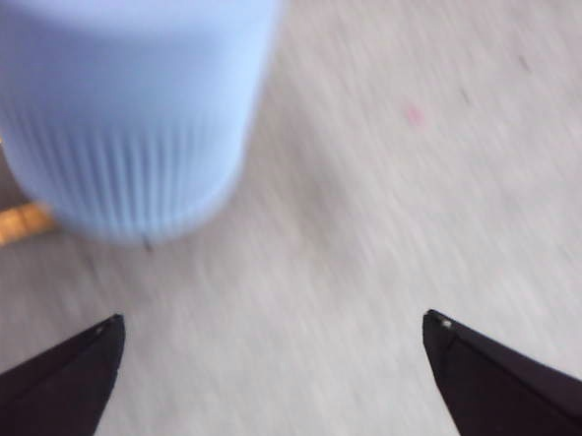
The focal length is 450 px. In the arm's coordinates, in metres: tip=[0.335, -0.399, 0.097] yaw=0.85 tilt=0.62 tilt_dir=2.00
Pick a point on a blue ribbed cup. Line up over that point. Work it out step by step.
Blue ribbed cup: at (121, 102)
Where the gripper would land: (225, 327)
Error right in the image ≈ -0.044 m
Error up in the image ≈ 0.048 m
Image right, in the arm's axes = (cos(yaw), sin(yaw)) = (cos(0.85), sin(0.85)) = (0.660, 0.751)
Image up, in the arm's axes = (-sin(yaw), cos(yaw)) = (-0.751, 0.660)
Move = error right × image right + error up × image up = -0.044 × (0.660, 0.751) + 0.048 × (-0.751, 0.660) = (-0.065, -0.001) m
New position = tip + move = (0.335, -0.399) + (-0.065, -0.001) = (0.270, -0.400) m
Length of the move = √((-0.065)² + (-0.001)²) = 0.065 m
Lined up to begin with (within 0.02 m)? 0.065 ≥ 0.02, so no
